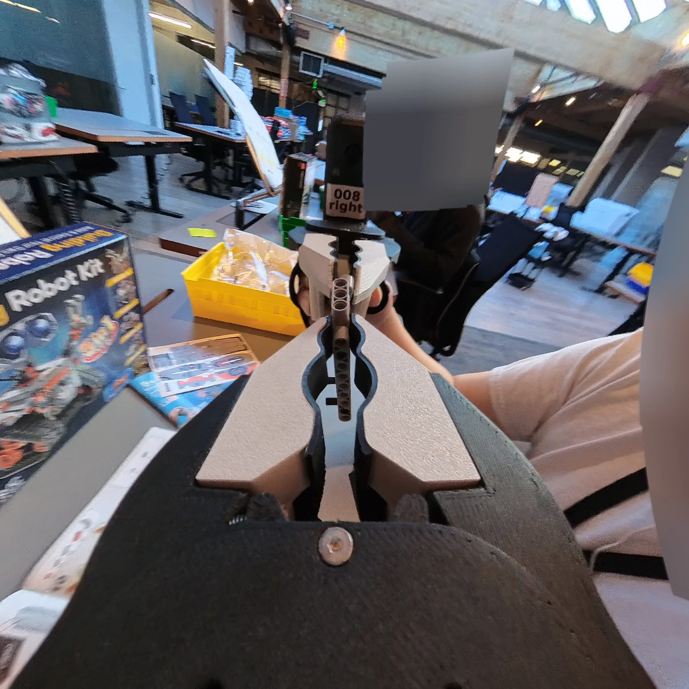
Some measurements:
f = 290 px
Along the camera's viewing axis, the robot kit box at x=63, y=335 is 314 millimetres out.
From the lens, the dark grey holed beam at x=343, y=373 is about 136 millimetres away.
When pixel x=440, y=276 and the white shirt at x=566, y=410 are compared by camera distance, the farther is pixel x=440, y=276.
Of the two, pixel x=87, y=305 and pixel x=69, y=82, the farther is pixel x=69, y=82.
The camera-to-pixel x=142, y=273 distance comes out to 724 millimetres.
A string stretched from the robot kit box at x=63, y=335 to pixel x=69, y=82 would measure 6158 millimetres.
